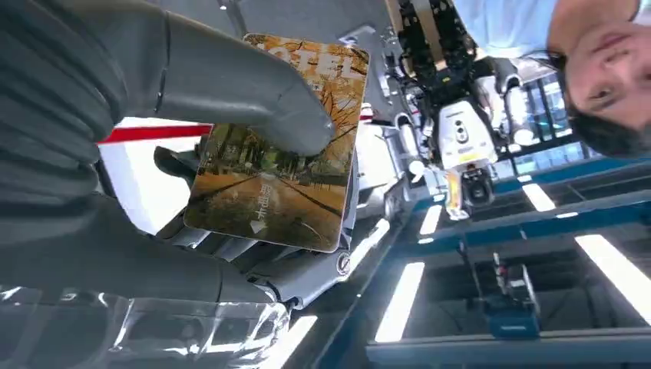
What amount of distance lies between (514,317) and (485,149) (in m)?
0.882

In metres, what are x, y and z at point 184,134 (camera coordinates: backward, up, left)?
(-1.300, 0.208, 0.555)

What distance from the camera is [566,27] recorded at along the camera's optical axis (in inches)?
25.22

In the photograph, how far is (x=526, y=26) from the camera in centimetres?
67.0

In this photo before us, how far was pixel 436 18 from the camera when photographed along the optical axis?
167.7 centimetres

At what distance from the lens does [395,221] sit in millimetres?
5070

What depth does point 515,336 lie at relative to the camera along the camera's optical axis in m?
1.735

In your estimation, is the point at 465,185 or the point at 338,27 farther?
the point at 338,27

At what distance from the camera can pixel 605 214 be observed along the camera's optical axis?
3243 millimetres

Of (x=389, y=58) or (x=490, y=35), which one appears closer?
(x=490, y=35)

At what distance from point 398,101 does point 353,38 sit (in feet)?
5.427

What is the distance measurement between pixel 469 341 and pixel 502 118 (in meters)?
1.279

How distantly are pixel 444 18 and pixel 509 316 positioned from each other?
1559 millimetres

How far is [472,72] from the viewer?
182.2 cm

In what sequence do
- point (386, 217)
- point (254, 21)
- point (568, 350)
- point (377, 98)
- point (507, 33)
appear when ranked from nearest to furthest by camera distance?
point (507, 33), point (568, 350), point (254, 21), point (377, 98), point (386, 217)

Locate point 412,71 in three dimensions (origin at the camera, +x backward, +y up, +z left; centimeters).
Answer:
(-191.5, 66.6, -50.1)

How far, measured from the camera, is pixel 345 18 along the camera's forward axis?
2769 millimetres

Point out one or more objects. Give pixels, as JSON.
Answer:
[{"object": "card", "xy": [270, 197]}]
